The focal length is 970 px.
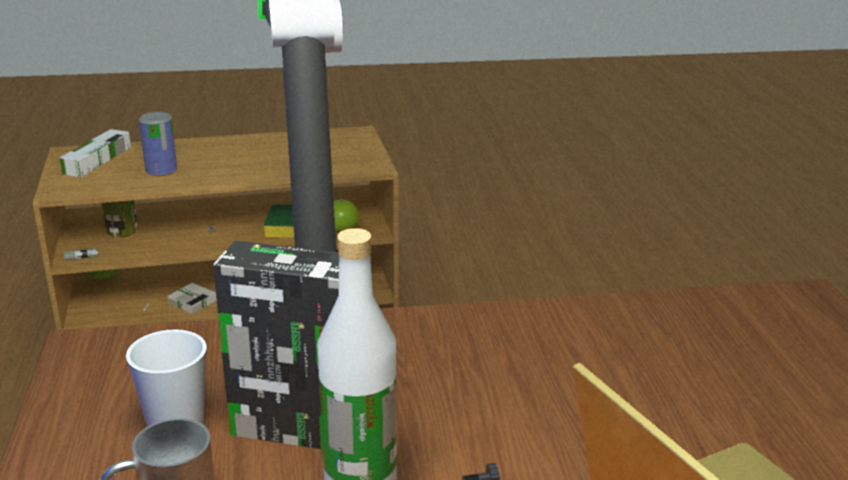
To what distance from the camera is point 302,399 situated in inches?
41.77

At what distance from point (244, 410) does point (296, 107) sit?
1.124 feet

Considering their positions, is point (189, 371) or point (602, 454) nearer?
point (602, 454)

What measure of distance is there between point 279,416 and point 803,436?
59.8cm

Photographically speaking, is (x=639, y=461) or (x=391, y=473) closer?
(x=639, y=461)

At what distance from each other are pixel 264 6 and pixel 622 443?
0.777 m

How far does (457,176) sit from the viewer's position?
13.238 ft

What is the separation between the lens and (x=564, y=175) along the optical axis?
4.055m

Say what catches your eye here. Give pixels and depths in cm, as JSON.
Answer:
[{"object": "box", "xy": [274, 338], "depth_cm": 103.3}, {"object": "bottle", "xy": [357, 374], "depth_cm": 91.5}]

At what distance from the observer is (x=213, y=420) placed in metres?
1.133

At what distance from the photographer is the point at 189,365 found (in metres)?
1.035

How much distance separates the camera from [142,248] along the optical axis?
6.837ft

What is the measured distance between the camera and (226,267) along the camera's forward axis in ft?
3.301

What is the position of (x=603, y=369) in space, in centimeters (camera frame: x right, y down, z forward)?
(22.8, 16.4, 123.4)

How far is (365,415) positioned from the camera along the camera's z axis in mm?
937

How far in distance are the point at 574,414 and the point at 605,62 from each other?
15.180ft

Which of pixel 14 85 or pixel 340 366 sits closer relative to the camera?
pixel 340 366

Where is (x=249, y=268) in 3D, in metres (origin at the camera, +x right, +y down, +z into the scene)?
(-0.180, 0.029, 1.002)
